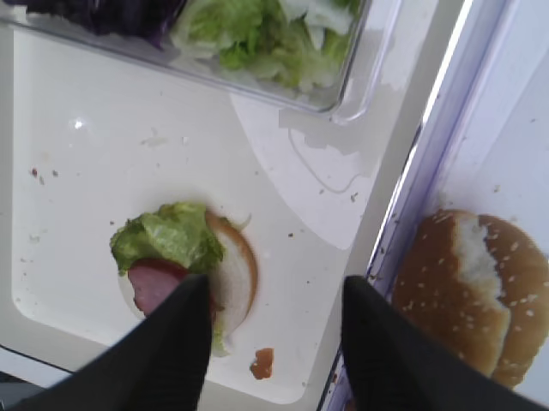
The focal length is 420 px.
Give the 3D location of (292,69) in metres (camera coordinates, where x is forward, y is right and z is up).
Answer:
(0.204, 0.008, 0.060)

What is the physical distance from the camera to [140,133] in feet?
0.856

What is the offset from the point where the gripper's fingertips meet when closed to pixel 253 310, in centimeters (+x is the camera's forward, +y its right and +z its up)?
(16.7, -1.6, -4.8)

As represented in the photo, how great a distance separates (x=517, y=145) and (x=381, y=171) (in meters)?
0.070

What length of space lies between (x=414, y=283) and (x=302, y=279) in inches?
3.38

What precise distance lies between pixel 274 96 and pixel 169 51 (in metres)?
0.065

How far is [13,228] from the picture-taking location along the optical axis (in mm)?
303

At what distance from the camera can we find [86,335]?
323 mm

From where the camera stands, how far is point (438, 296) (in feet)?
0.599

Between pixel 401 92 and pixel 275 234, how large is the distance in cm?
11.2

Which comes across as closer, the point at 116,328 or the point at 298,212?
the point at 298,212

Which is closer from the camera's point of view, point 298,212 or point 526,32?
point 526,32

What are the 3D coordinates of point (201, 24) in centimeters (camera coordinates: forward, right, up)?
(20.3, -3.7, 8.1)

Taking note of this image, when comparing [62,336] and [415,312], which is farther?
[62,336]

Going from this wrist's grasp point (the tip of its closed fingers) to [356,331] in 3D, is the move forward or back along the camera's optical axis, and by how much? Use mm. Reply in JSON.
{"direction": "back", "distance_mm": 19}

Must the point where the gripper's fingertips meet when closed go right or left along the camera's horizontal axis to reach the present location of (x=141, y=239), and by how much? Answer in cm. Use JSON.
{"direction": "left", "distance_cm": 7.6}

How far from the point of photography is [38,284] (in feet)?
1.035

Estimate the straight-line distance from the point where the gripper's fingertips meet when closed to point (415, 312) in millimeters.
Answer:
104

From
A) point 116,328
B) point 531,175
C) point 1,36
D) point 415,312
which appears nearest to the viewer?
point 415,312

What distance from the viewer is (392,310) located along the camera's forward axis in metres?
0.094

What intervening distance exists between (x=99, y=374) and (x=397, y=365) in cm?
5.2

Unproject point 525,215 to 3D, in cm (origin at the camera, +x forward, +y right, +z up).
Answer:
(23.3, 13.7, -1.3)

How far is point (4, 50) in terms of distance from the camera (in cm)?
26.1

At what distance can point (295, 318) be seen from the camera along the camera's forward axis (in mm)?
282

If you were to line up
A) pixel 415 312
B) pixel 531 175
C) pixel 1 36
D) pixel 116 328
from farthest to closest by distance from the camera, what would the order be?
pixel 116 328, pixel 1 36, pixel 531 175, pixel 415 312

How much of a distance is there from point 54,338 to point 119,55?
0.219 m

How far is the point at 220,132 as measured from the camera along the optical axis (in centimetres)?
25.0
